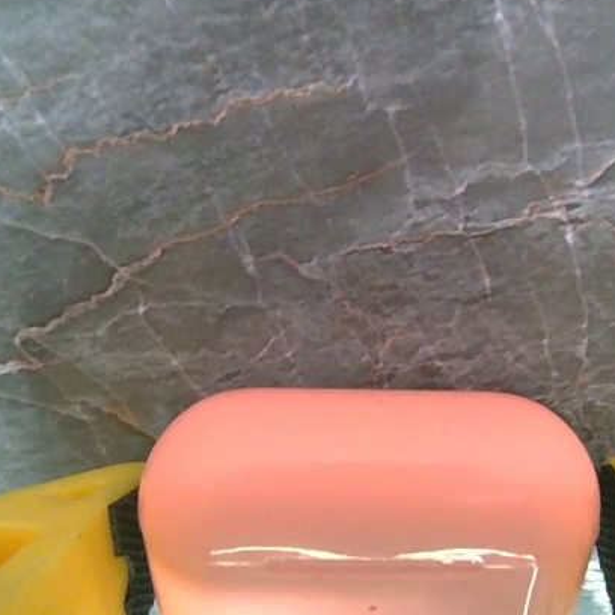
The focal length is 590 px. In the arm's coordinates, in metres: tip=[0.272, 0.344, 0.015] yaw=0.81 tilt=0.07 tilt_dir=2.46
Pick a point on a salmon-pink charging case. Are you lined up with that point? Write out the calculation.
Salmon-pink charging case: pixel (302, 508)
Where the gripper would land: (379, 483)
Offset right in the picture: about -0.009 m
Offset up in the picture: about 0.014 m (measured in the arm's xy plane; from this camera angle, the point appears below the landing spot)
Picture right, in the arm's axes = (cos(yaw), sin(yaw)) = (cos(0.81), sin(0.81)) = (0.689, 0.724)
Picture up, in the arm's axes = (-sin(yaw), cos(yaw)) = (-0.724, 0.689)
Move = offset right * picture right + offset up * picture up = -0.009 * (0.689, 0.724) + 0.014 * (-0.724, 0.689) = (-0.016, 0.003) m
Goal = tip + move = (0.272, 0.344) + (-0.016, 0.003) = (0.256, 0.347) m
Length of the move = sqrt((-0.016)^2 + 0.003^2) = 0.016 m
Lined up (within 0.02 m)? 0.016 < 0.02, so yes
